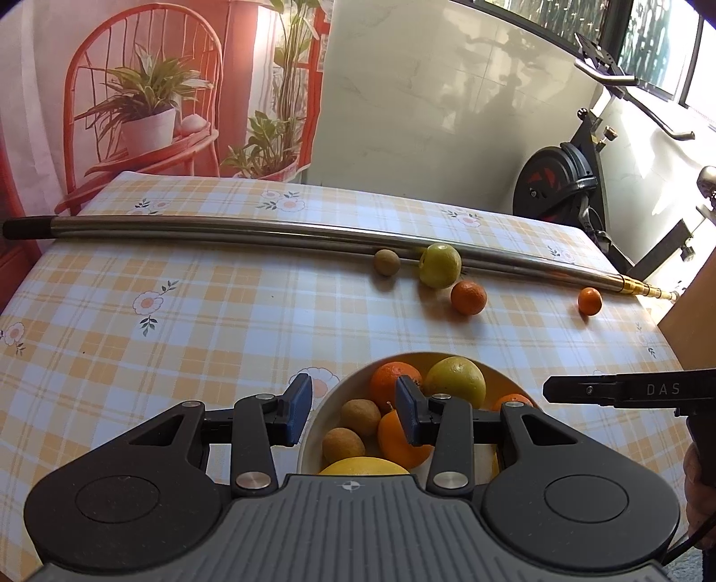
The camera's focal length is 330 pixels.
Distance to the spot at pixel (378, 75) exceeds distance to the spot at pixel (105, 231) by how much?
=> ~0.793 meters
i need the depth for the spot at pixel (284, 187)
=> ~0.467 meters
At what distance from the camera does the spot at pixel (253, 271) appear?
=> ~0.325 meters
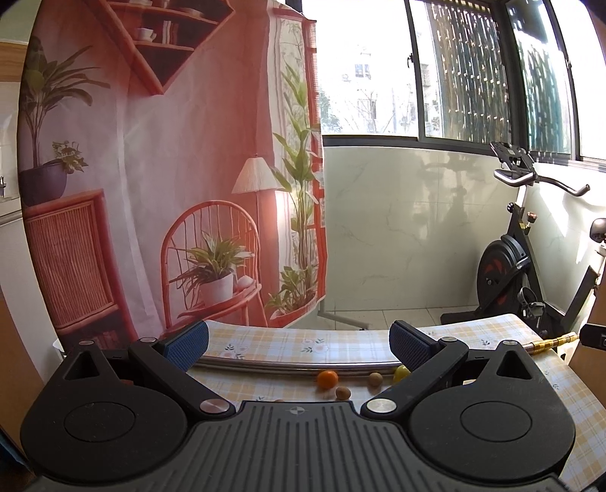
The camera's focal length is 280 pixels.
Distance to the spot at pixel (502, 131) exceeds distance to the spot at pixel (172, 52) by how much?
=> ~0.827 meters
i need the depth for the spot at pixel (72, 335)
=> ~0.494 meters
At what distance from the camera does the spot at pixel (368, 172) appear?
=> ~1.460 meters
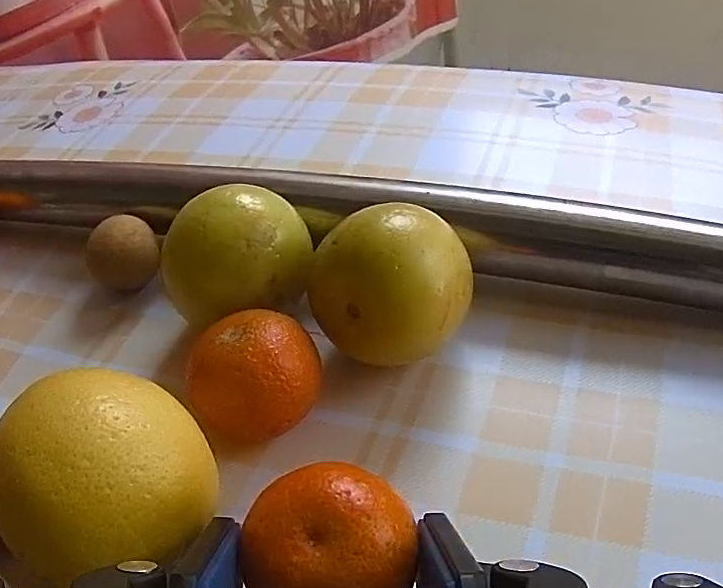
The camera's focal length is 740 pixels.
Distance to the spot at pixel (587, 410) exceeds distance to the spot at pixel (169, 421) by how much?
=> ~0.040 meters
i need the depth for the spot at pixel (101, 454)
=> ~0.149 meters
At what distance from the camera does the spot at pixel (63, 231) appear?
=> ~0.301 meters
